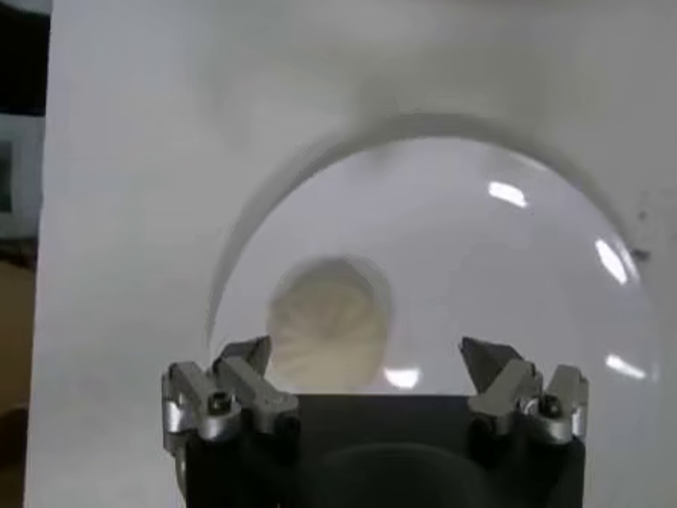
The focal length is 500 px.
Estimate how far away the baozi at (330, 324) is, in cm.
35.4
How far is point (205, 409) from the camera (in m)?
0.145
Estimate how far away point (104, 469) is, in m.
0.347
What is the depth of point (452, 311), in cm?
35.8
